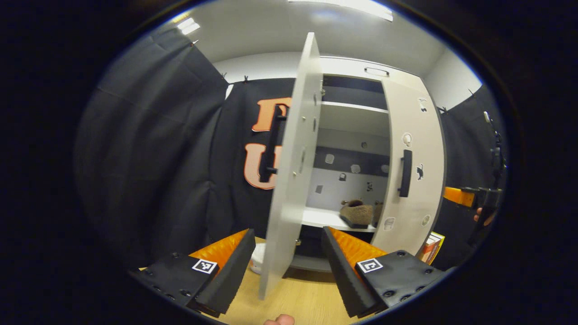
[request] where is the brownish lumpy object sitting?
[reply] it's on the bottom shelf inside the white cabinet.
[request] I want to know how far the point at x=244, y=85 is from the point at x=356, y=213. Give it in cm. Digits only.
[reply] 138.4
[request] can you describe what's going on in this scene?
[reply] a gripper with black and orange fingers is facing a white cabinet with its door swung out. black cloth hangs around the area, with big orange letters on the left side. the floor looks like light wood and there are bright lights on the ceiling.
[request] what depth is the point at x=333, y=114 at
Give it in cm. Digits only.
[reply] 56.6
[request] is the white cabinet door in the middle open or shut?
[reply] it's open, swung out toward the camera.
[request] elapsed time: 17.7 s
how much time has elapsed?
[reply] 17.7 seconds
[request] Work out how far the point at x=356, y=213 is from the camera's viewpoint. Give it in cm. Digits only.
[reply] 39.5
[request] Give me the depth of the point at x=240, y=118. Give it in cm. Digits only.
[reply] 104.2
